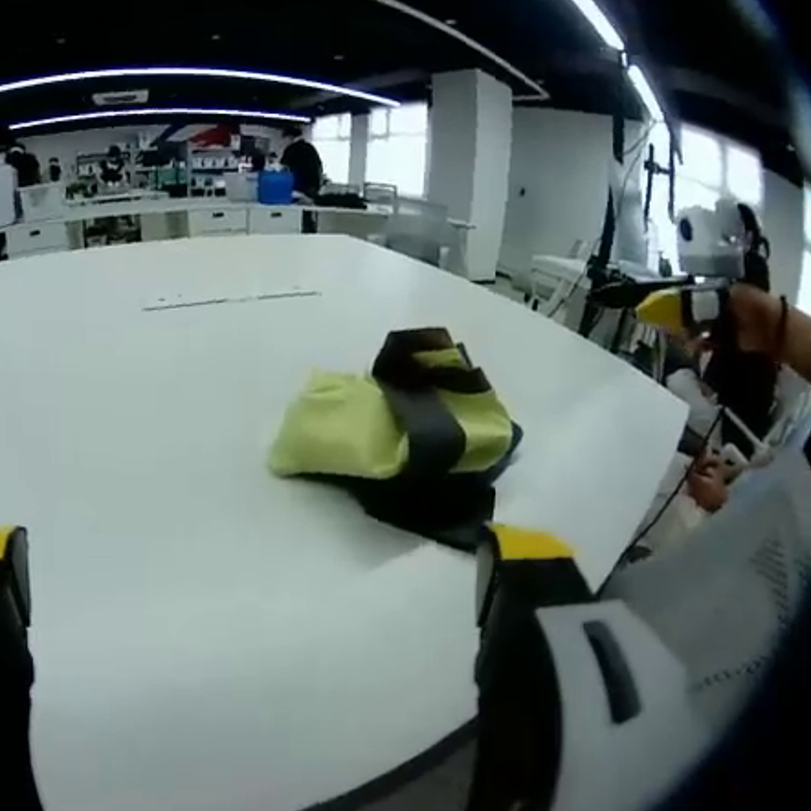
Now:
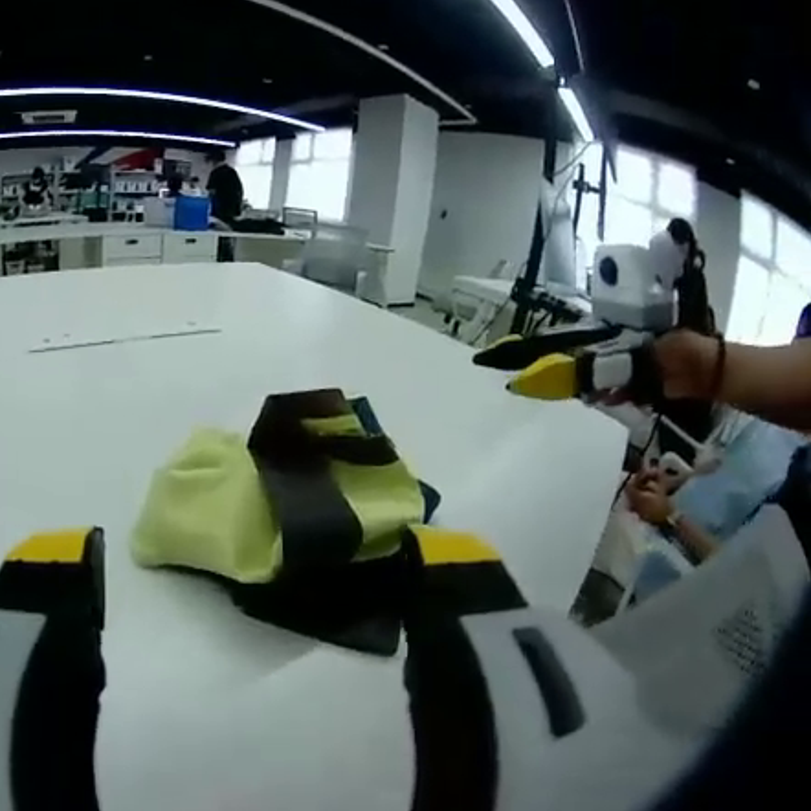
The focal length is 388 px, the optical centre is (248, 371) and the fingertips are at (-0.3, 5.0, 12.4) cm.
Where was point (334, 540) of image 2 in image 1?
[443, 448]
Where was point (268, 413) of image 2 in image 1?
[390, 346]
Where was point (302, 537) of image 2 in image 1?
[422, 438]
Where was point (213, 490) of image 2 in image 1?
[348, 406]
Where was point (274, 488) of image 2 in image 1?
[397, 403]
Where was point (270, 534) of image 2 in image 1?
[396, 437]
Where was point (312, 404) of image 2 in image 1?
[423, 340]
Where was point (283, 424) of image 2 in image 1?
[401, 355]
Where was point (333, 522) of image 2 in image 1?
[443, 431]
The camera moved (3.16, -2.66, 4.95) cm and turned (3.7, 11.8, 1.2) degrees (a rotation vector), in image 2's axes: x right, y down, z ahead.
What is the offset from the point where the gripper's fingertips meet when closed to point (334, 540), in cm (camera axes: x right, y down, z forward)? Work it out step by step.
Same point in image 1: (443, 448)
Lens distortion: too large to triangulate
Estimated depth: about 16.8 cm
Right of the camera: about 4.1 cm
Down from the camera: about 8.0 cm
From the fingertips = (right, down, depth) - fingertips = (4.1, 8.0, 16.8) - (-0.3, 5.0, 12.4) = (4.4, 3.0, 4.4) cm
Between the fingers? no
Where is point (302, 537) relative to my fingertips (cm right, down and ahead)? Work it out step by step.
Same point in image 1: (422, 438)
Lens distortion: too large to triangulate
Estimated depth: about 16.5 cm
Right of the camera: about 2.4 cm
Down from the camera: about 7.6 cm
From the fingertips = (right, down, depth) - fingertips = (2.4, 7.6, 16.5) - (-0.3, 5.0, 12.4) = (2.7, 2.6, 4.1) cm
Between the fingers? no
